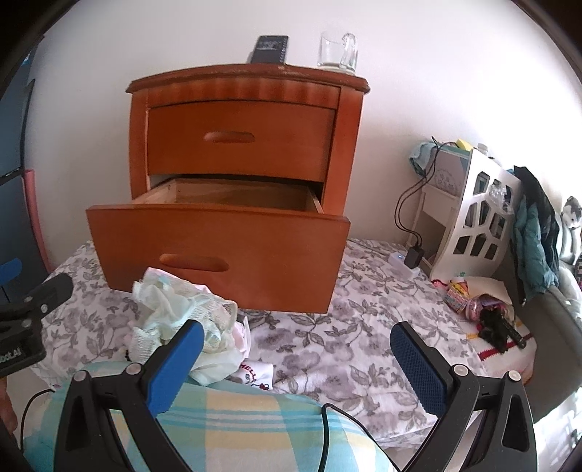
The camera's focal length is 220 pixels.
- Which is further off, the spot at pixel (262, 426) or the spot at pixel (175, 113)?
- The spot at pixel (175, 113), I'd say.
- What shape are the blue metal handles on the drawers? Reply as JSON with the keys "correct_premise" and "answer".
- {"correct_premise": false, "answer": "The drawers have no blue metal handles; they have long rounded grips in the same brown as the drawer fronts."}
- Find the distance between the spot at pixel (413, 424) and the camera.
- Close to 10.2 inches.
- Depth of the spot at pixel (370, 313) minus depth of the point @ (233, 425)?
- Around 14.6 inches deeper.
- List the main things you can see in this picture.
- Wooden drawer unit, crumpled cloth, checked fabric, patterned floor covering, white rack, hanging clothes, cables, black gripper parts
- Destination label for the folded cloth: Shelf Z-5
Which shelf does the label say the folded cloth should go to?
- The label says the folded cloth should go to shelf Z-5.
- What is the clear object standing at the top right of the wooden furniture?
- It looks like a clear glass or plastic container, such as a jug.
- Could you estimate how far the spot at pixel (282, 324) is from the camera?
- Depth: 17.8 inches.
